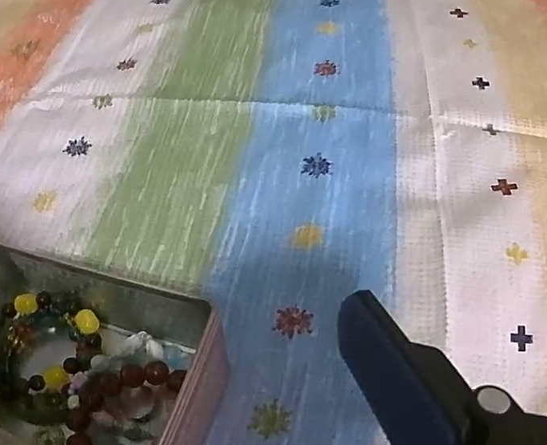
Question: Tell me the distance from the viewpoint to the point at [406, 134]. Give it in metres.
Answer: 0.364 m

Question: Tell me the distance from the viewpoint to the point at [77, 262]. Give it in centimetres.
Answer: 30.6 cm

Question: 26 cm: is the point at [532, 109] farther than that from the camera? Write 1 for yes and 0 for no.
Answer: 1

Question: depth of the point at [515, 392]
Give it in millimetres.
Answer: 243 mm

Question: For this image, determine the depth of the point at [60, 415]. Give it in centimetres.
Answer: 23.9 cm

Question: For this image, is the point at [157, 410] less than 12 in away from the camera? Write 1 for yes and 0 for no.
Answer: 1

